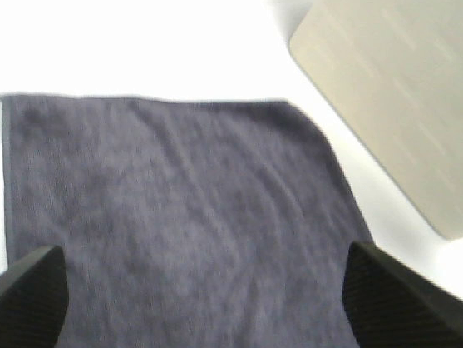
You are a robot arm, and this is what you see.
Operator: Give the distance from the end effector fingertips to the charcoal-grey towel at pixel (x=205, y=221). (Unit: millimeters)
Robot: 230
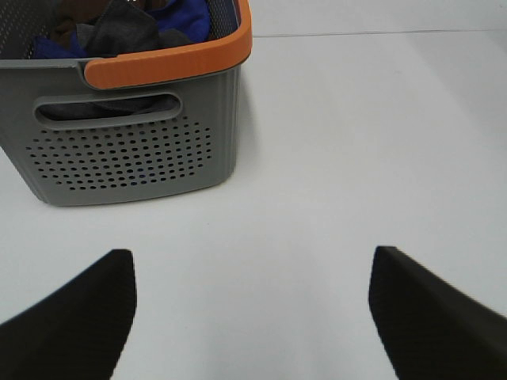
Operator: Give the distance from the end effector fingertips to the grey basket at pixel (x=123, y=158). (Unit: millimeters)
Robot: 297
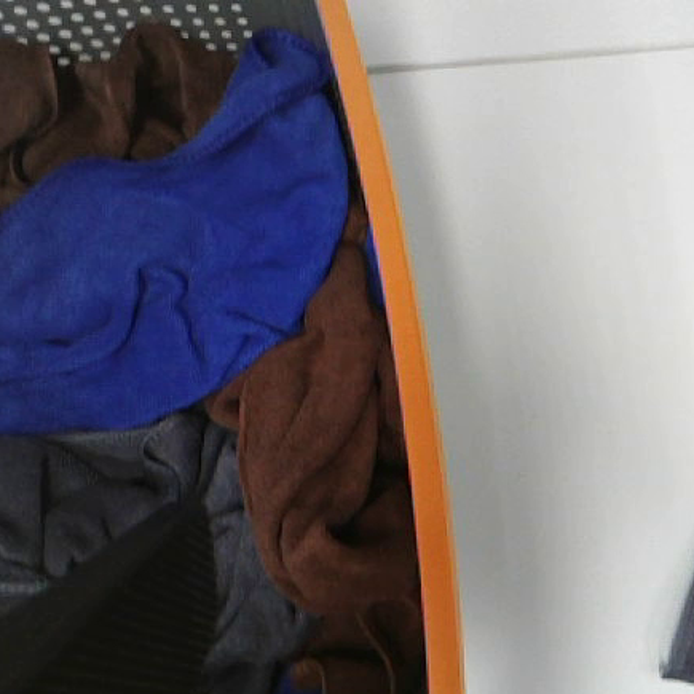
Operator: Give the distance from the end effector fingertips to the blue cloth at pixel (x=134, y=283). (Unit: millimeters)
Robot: 304
